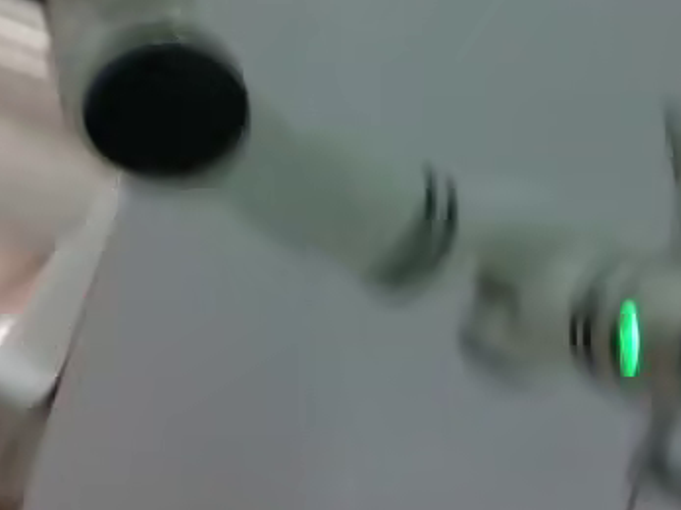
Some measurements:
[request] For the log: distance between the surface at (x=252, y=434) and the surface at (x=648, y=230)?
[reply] Around 28.8cm.
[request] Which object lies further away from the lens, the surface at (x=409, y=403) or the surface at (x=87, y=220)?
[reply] The surface at (x=87, y=220).
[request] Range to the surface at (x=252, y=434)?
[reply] Around 79.0cm.
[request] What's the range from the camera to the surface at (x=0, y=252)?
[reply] Around 314.2cm.
